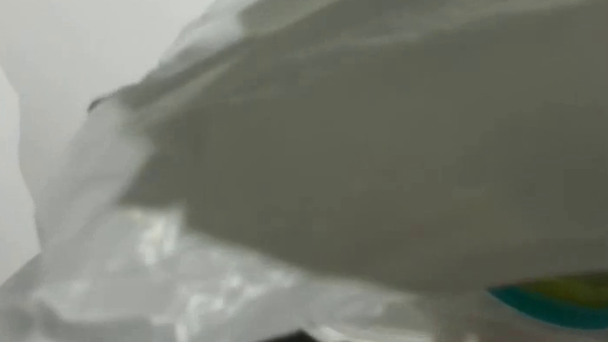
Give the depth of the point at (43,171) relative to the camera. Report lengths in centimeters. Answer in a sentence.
From the lens, the point at (43,171) is about 30.2 centimeters away.
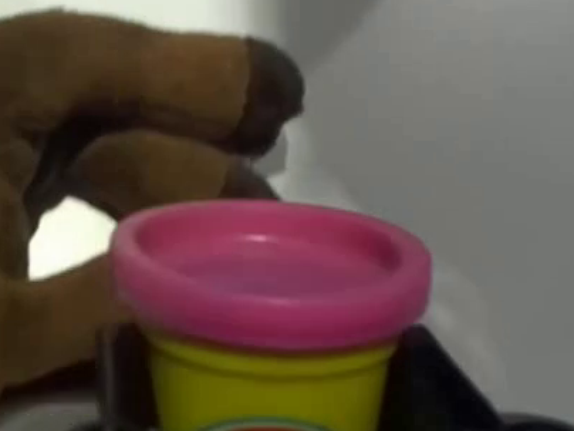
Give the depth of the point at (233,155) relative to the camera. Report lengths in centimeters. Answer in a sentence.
From the lens, the point at (233,155) is about 29.5 centimeters away.
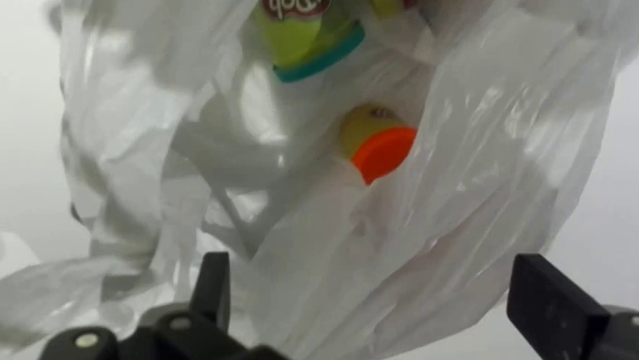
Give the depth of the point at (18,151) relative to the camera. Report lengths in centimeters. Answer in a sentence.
From the lens, the point at (18,151) is about 30.0 centimeters away.
